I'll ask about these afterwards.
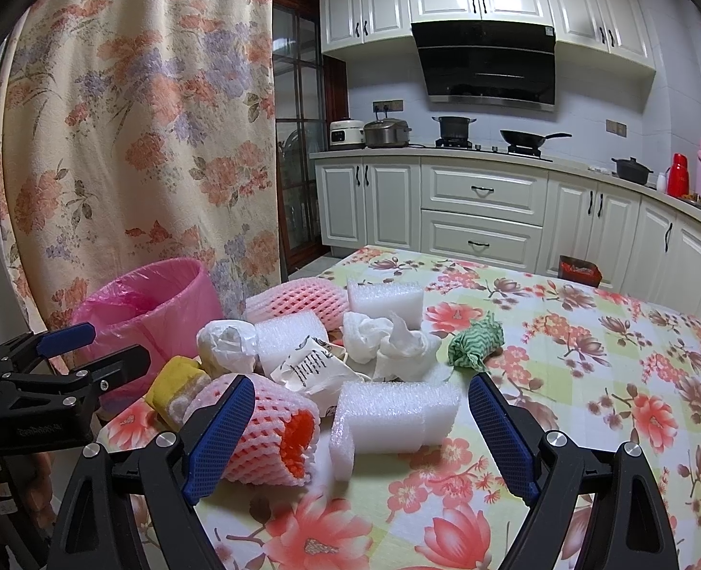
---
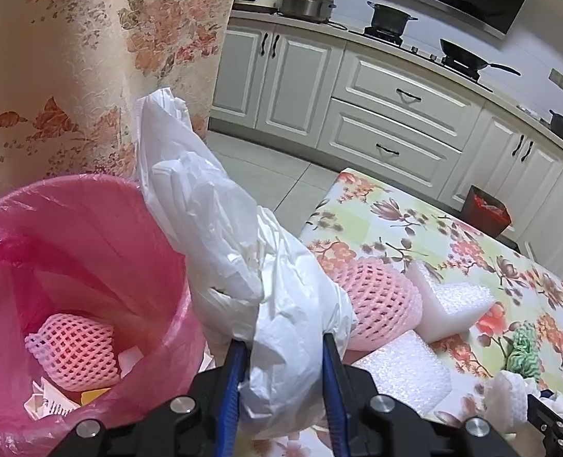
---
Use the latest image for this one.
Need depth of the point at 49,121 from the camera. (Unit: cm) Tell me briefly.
Around 24 cm.

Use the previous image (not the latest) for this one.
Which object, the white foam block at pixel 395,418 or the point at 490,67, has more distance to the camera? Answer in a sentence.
That would be the point at 490,67.

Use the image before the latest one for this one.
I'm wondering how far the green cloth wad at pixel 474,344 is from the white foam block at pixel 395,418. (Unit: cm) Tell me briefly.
approx 12 cm

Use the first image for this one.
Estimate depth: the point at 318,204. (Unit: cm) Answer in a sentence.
The point at 318,204 sits about 225 cm away.

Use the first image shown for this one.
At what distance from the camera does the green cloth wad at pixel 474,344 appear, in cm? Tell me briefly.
27 cm or so.

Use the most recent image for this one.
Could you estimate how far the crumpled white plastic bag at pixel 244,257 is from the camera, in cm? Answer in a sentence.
The depth is 11 cm.

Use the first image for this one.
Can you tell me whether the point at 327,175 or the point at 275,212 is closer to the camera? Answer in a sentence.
The point at 275,212 is the nearer one.

